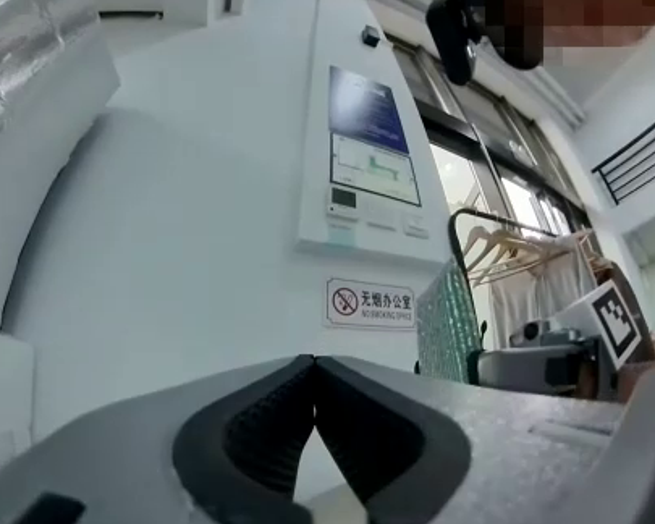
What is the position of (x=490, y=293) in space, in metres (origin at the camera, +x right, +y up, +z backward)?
(0.709, -0.147, -0.967)

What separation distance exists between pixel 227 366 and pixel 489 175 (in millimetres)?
2054

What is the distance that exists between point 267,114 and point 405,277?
651 millimetres

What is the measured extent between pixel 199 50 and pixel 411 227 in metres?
1.05

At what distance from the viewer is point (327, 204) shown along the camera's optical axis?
588mm

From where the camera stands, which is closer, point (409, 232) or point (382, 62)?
point (409, 232)

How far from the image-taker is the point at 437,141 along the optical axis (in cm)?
168.7

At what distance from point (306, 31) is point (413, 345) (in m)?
1.59

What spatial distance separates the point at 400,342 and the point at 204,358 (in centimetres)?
43.6

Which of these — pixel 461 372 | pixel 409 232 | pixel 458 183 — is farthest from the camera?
pixel 458 183

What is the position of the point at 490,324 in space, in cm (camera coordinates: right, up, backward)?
(67.9, -26.8, -91.9)

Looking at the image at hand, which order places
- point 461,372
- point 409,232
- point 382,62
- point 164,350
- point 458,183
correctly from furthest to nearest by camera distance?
point 458,183
point 382,62
point 409,232
point 164,350
point 461,372

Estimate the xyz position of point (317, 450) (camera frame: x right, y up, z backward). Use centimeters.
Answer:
(-1.4, -37.3, -42.4)

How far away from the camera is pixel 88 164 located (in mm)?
424

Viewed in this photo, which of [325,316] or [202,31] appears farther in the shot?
[202,31]

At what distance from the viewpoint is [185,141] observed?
547mm

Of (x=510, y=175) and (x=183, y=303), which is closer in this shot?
(x=183, y=303)

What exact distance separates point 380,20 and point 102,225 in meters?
3.98

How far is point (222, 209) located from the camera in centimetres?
52.8

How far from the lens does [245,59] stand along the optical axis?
0.76m

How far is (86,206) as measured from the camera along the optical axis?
400mm

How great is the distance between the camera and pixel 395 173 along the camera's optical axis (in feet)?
2.40

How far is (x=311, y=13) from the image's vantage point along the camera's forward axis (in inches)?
46.68
